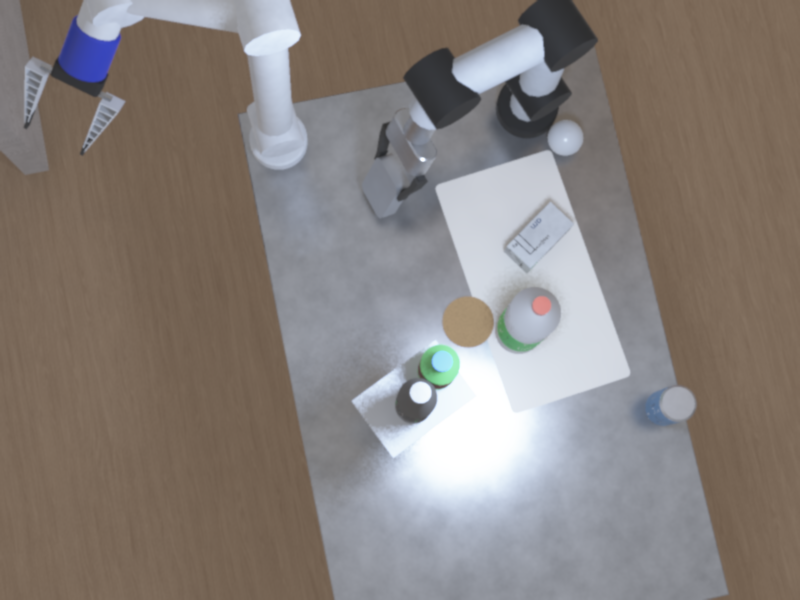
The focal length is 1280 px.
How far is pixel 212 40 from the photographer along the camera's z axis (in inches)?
135.24

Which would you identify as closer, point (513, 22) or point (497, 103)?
point (497, 103)

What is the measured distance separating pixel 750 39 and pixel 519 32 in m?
1.669

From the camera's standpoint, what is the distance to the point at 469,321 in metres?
2.392

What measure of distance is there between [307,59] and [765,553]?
176.1cm

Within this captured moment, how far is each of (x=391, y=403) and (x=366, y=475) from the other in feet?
1.110

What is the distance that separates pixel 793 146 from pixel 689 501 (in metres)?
1.438

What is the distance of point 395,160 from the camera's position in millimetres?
2314

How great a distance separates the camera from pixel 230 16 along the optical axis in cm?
179.7

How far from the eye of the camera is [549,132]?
7.930ft

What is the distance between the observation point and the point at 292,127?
2.301 metres

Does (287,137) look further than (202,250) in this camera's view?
No

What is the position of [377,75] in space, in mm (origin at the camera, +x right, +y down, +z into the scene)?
(-60, -603, 3435)

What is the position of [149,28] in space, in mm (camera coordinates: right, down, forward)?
(-673, -729, 3435)

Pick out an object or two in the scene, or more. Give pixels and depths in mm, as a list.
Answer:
- ball (565, 137): 2391 mm

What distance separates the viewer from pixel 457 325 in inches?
94.08

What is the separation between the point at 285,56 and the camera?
193.9 cm
